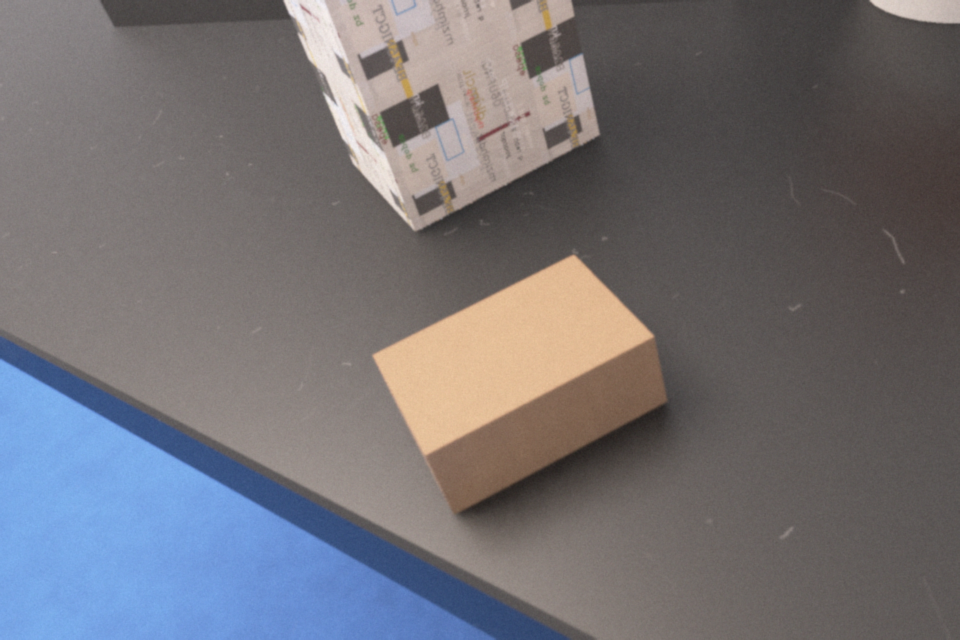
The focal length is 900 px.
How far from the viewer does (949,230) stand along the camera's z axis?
25.0cm

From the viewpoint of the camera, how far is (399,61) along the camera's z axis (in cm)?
28.6

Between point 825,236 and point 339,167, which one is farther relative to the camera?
point 339,167

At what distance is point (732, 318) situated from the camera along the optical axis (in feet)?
0.811

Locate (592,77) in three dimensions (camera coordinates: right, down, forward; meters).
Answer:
(0.047, -0.101, 0.372)

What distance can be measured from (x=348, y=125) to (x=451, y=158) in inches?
1.93

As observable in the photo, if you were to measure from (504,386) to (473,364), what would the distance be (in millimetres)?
13

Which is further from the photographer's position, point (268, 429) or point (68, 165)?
point (68, 165)

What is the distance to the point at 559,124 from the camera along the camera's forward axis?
0.325 metres

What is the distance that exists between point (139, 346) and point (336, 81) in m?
0.116

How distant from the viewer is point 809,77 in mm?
327

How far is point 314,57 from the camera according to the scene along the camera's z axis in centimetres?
32.9

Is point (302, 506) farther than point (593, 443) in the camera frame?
Yes

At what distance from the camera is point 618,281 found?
10.70 inches

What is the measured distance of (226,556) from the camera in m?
1.160

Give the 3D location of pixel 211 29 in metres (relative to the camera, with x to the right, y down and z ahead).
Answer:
(-0.165, -0.179, 0.551)

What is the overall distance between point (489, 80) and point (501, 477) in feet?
0.477
